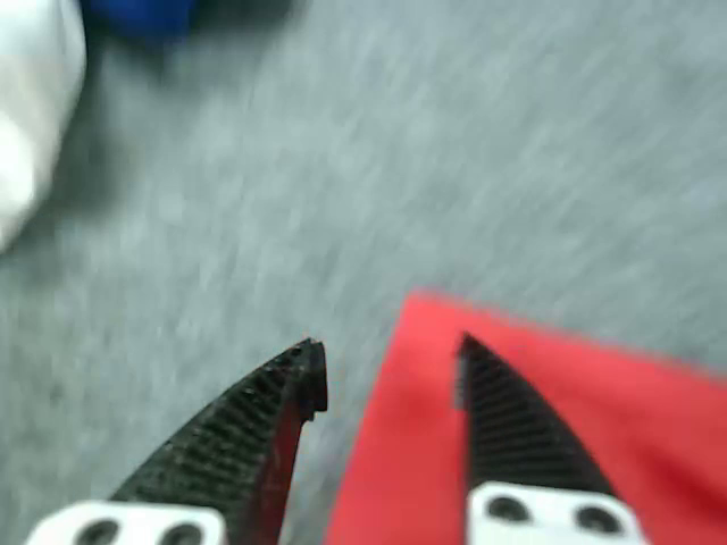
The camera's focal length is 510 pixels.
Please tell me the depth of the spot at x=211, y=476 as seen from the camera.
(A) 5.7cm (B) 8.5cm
B
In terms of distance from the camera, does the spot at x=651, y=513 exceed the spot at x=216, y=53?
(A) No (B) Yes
A
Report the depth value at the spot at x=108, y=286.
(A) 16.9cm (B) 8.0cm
A
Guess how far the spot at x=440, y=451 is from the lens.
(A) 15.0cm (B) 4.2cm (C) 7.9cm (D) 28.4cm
A
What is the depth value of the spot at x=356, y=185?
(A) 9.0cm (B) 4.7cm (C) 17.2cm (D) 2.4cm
C
